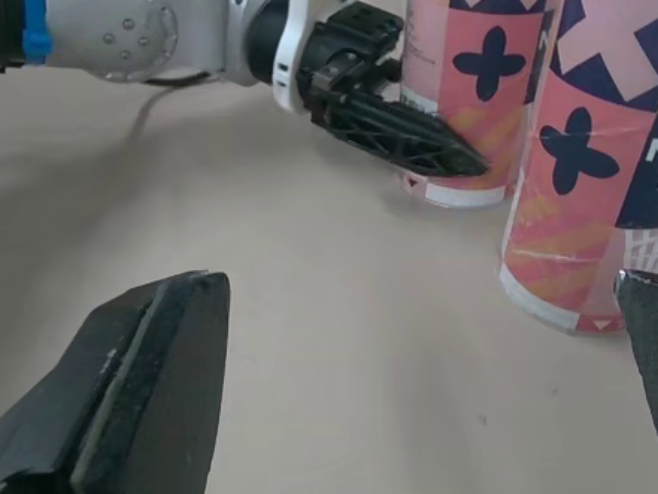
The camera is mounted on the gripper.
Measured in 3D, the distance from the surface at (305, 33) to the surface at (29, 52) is 5 inches.
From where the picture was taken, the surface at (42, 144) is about 13 inches away.
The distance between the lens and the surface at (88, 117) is 14 inches.
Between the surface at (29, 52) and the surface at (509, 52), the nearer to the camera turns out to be the surface at (509, 52).
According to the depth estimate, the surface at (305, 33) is 11 inches from the camera.
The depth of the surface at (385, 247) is 10 inches.
